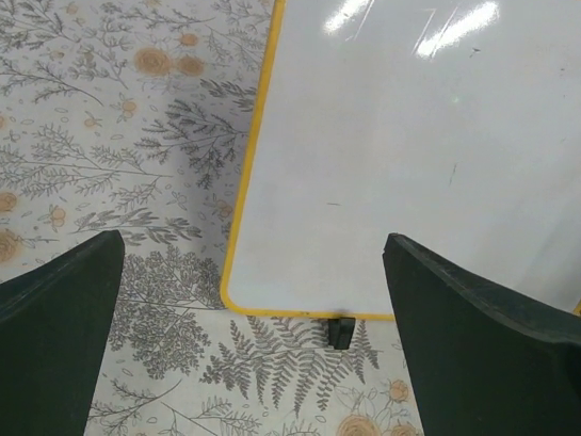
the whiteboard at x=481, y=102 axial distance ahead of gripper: 16.4 centimetres
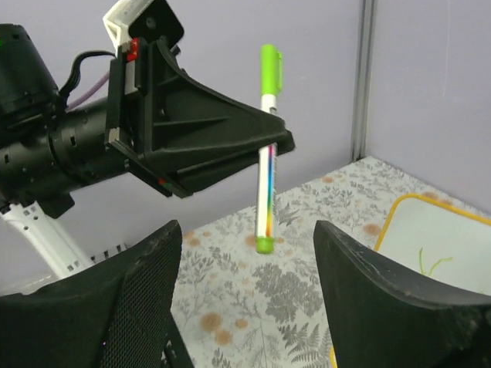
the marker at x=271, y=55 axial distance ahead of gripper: 12.4 centimetres
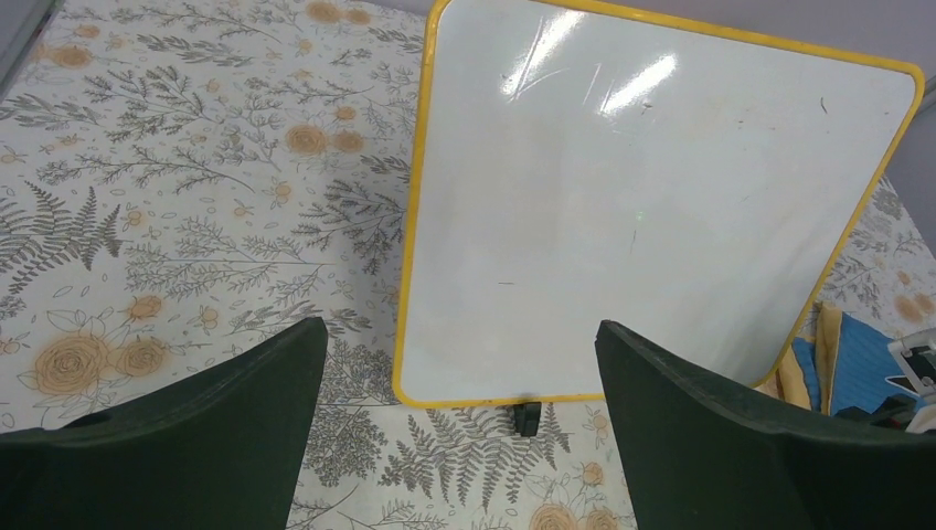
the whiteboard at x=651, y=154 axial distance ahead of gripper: 16.6 centimetres
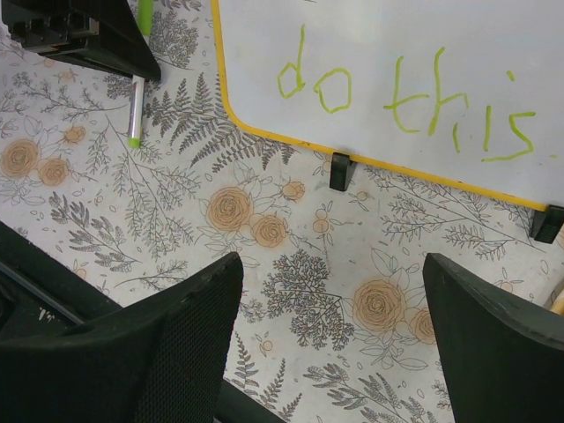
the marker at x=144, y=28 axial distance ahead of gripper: 26.1 centimetres
